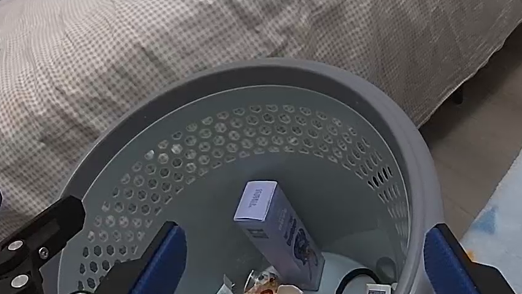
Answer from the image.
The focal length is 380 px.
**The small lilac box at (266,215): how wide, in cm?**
About 5.0 cm, judging by the image.

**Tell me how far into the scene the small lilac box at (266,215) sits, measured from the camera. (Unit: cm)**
31.4 cm.

